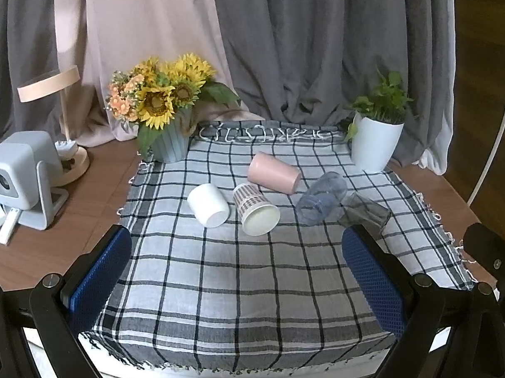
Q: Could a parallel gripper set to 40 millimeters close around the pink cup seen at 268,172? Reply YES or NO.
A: NO
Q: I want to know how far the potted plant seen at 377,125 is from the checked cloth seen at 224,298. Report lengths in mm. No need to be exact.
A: 512 millimeters
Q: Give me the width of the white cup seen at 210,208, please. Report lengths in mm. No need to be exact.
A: 63 millimeters
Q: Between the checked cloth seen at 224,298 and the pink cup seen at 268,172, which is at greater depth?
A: the pink cup
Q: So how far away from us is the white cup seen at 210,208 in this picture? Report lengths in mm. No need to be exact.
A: 459 millimeters
